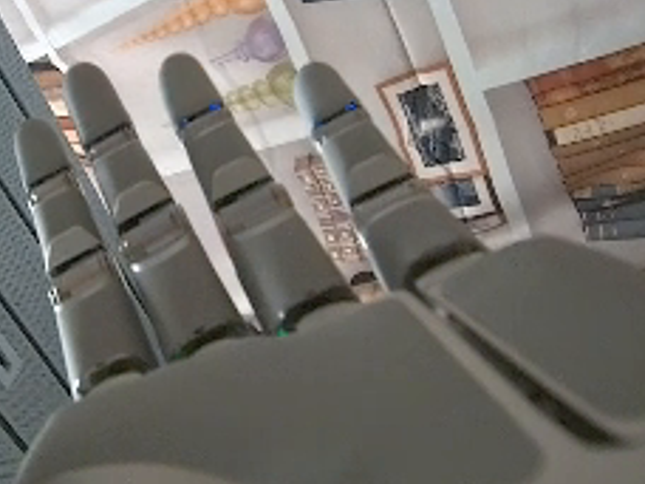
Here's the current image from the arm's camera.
Q: Would you say point 459,38 or point 321,219 is farther from the camera? Use a full sentence.
A: Of point 459,38 and point 321,219, the camera is farther from point 321,219.
Q: Judging from the image, how far is point 321,219 from point 527,21? I need it in cm. Round it. Use a full sentence.
A: The segment joining point 321,219 and point 527,21 has a length of 30 cm.
Q: Along the viewing direction, how far away is point 476,128? I need it in cm. Round it. Use a full sentence.
A: From where the picture was taken, point 476,128 is about 68 cm away.
Q: Taking 100 cm as the threshold, is point 527,21 beyond it from the camera?
A: no
Q: depth of point 612,58
I need it in cm. Round it. Use a full sentence.
A: Point 612,58 sits 62 cm from the camera.
Q: How much distance separates the camera from point 236,66? I need it in cm. Round it. Use a full sentence.
A: From the viewpoint of this photo, point 236,66 is 70 cm away.
Q: i need the depth for point 482,182
I need it in cm. Round it. Use a full sentence.
A: The camera is separated from point 482,182 by 72 cm.
Q: Quick check: how far is point 612,58 from point 459,38? I need it in cm. Round it. Use a full sentence.
A: The direct distance between point 612,58 and point 459,38 works out to 12 cm.
